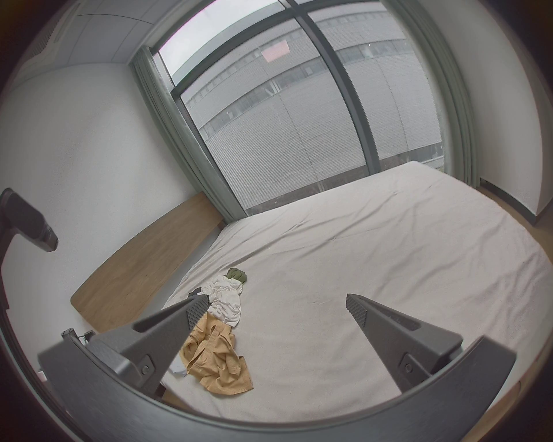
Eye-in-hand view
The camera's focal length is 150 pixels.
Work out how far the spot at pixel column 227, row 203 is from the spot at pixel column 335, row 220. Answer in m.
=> 1.130 m
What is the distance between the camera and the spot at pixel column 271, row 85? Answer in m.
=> 1.012 m
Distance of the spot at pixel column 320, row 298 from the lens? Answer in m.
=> 0.460 m
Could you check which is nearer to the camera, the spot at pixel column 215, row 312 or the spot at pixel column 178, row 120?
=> The spot at pixel column 215, row 312
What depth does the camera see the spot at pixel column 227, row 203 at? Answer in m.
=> 1.529 m
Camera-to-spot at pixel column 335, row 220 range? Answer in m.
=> 0.802 m
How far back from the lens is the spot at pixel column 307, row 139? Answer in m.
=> 1.205 m
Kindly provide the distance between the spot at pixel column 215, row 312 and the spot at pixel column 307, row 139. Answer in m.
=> 1.405 m
